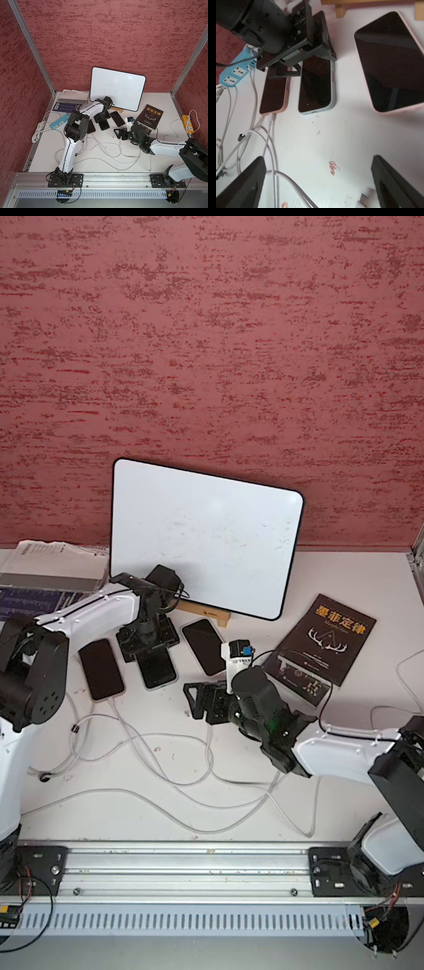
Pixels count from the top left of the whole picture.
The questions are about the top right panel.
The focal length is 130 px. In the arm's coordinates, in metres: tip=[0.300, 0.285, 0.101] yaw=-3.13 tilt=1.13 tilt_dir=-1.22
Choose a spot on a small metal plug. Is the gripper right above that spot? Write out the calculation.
Small metal plug: pixel (365, 198)
Going straight down, the gripper lands at: (358, 170)
Error right in the picture ≈ 0.002 m
Error up in the picture ≈ -0.025 m
Picture right, in the arm's axes = (cos(yaw), sin(yaw)) = (cos(-3.13), sin(-3.13)) = (-1.000, -0.012)
Picture up, in the arm's axes = (-sin(yaw), cos(yaw)) = (0.012, -1.000)
Move = error right × picture right + error up × picture up = 0.002 × (-1.000, -0.012) + (-0.025) × (0.012, -1.000) = (-0.002, 0.025) m
Target = tip + move = (0.300, 0.285) + (-0.002, 0.025) = (0.298, 0.310) m
Distance to move = √((-0.002)² + 0.025²) = 0.025 m
Lined up (within 0.02 m)? 0.025 ≥ 0.02, so no
